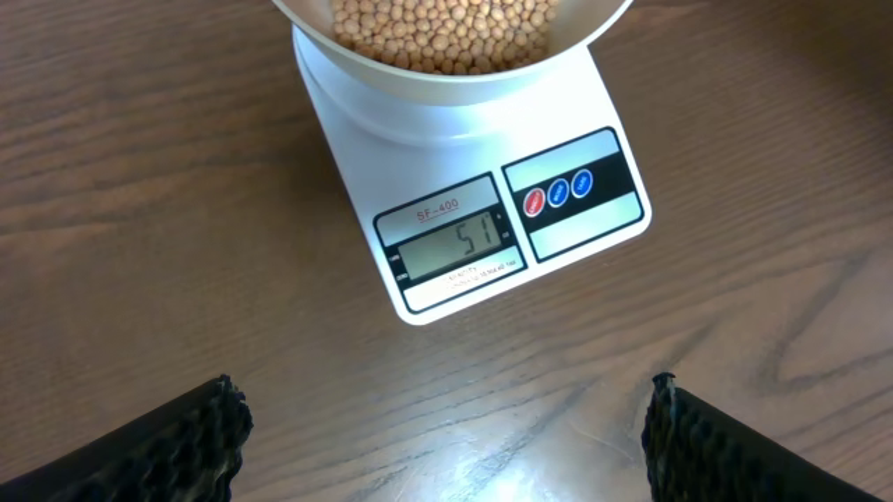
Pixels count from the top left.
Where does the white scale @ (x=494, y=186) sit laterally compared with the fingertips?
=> 2.5 cm right
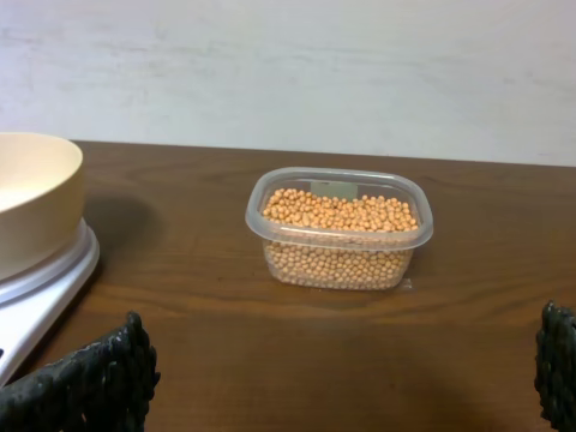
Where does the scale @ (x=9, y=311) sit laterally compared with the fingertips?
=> 23.7 cm left
